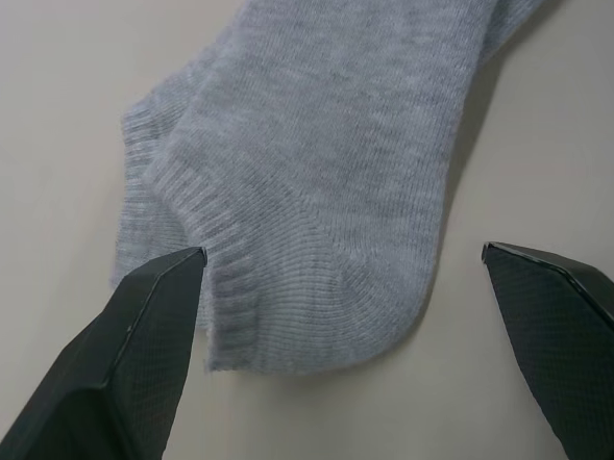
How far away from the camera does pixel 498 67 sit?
0.356 feet

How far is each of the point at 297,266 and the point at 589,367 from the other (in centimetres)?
6.0

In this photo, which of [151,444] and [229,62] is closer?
[151,444]

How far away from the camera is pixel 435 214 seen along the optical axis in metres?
0.11

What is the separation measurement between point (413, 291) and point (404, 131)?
1.57 inches

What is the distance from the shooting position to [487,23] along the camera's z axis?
0.343ft

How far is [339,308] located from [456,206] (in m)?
0.04

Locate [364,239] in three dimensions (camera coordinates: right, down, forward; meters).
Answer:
(0.014, 0.002, 0.100)

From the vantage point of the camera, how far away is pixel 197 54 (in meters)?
0.13

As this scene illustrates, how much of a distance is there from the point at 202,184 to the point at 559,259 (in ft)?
0.26

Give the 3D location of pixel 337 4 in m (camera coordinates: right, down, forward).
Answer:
(0.008, -0.059, 0.107)

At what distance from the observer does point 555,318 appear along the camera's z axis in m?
0.07

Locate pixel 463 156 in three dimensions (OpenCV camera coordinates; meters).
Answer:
(0.042, -0.020, 0.110)

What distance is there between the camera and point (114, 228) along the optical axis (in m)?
0.13

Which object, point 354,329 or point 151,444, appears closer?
point 151,444

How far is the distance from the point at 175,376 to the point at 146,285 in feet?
0.06

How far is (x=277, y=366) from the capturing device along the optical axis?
10.0cm

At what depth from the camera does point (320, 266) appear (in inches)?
3.91

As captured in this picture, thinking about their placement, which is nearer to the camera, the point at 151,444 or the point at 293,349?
the point at 151,444

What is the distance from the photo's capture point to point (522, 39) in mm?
107

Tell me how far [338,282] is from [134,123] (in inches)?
2.84
